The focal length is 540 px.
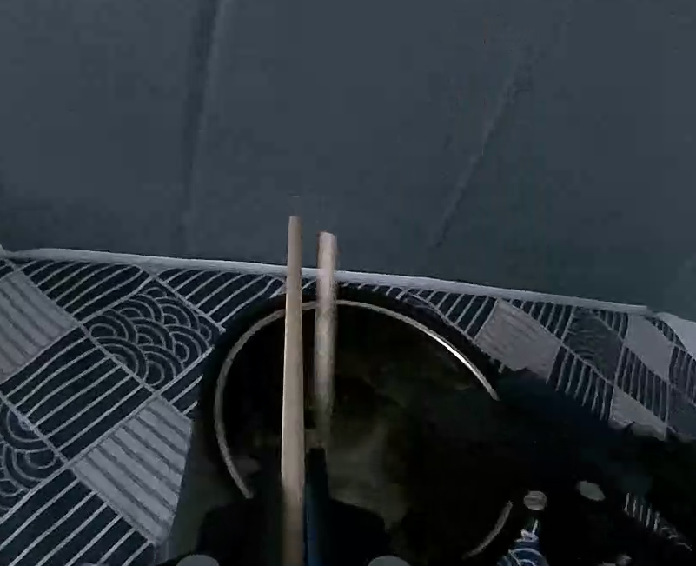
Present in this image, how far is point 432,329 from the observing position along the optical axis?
192 millimetres

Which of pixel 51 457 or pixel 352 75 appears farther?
pixel 352 75

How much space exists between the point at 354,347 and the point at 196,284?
0.232 meters

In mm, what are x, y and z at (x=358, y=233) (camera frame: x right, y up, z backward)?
(9, 39, -425)

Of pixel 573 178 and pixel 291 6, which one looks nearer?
pixel 291 6

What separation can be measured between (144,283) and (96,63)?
0.168 metres

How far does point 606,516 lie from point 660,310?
0.617 metres

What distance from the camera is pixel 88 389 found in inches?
11.76

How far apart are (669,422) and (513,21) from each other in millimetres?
414

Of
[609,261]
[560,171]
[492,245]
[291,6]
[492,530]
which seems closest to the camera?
[492,530]

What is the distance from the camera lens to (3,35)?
24.7cm

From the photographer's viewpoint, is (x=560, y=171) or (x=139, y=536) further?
(x=560, y=171)

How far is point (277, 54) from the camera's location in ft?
1.004

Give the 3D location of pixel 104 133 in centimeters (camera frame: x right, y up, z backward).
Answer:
(-15.5, 10.1, -31.4)

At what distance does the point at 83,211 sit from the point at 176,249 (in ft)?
0.259

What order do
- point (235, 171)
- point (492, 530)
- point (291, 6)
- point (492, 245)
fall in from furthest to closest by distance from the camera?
point (492, 245) → point (235, 171) → point (291, 6) → point (492, 530)

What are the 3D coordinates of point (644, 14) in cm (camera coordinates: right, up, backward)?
(22.9, 20.7, -32.4)

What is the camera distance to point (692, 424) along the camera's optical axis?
19.17 inches

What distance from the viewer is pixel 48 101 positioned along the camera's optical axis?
0.940ft

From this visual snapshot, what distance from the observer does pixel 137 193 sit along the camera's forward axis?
0.353 m

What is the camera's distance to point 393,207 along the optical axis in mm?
412

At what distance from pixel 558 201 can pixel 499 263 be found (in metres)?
0.082

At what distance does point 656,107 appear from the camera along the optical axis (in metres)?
0.386
